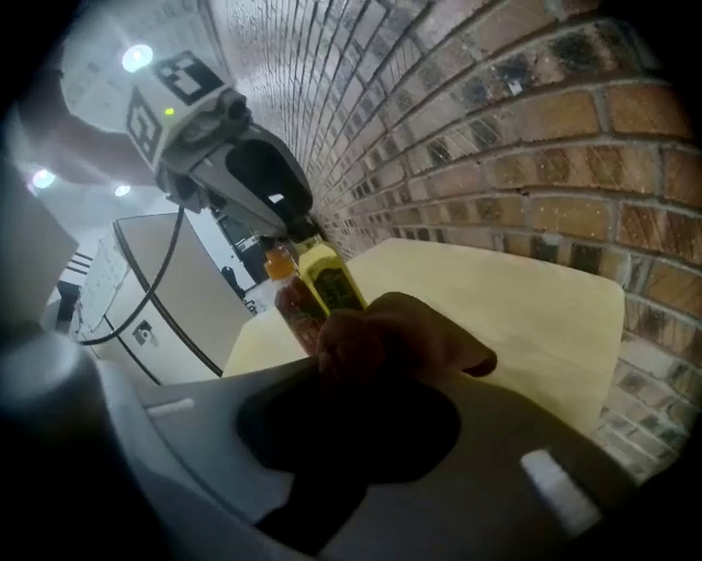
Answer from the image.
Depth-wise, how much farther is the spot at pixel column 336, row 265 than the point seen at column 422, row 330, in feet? 0.2 feet
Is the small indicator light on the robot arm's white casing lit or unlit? Lit, glowing green
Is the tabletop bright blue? No, it's pale yellow
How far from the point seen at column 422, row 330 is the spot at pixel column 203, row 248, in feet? 7.5 feet
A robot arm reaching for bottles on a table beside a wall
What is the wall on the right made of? Brick
